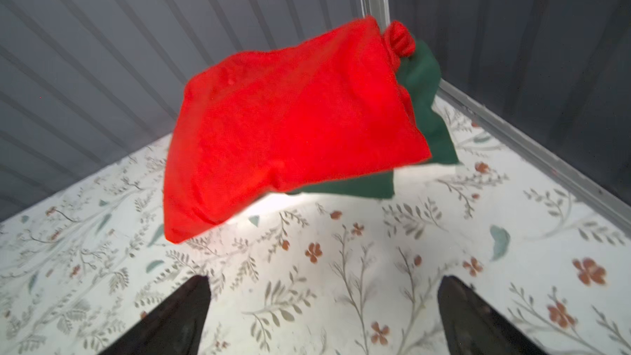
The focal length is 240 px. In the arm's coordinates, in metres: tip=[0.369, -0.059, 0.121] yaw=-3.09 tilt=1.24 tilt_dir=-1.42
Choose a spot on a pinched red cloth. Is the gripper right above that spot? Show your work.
Pinched red cloth: at (291, 118)
Going straight down, the gripper lands at: (365, 335)
Offset right in the image: about -0.033 m
Offset up in the image: about 0.132 m
Image right, in the arm's axes = (cos(yaw), sin(yaw)) = (cos(-3.09), sin(-3.09)) = (-0.999, -0.052)
Image up, in the arm's axes = (-sin(yaw), cos(yaw)) = (0.052, -0.999)
Move = offset right * image right + offset up * image up = -0.033 * (-0.999, -0.052) + 0.132 * (0.052, -0.999) = (0.040, -0.130) m
Target = tip + move = (0.369, -0.059) + (0.040, -0.130) = (0.409, -0.189) m
Distance to move = sqrt(0.040^2 + (-0.130)^2) = 0.136 m
Lined up (within 0.02 m)? 0.136 >= 0.02, so no
